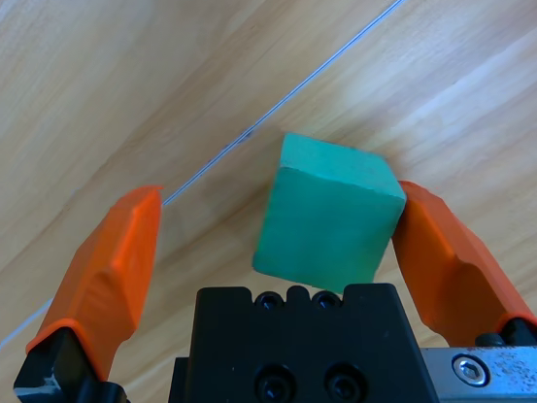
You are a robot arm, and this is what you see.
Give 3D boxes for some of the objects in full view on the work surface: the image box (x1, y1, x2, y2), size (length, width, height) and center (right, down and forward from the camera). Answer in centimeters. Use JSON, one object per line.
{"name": "green cube", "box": [253, 134, 406, 292], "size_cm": [3.9, 3.8, 4.5], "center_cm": [2.0, 0.0, 14.0]}

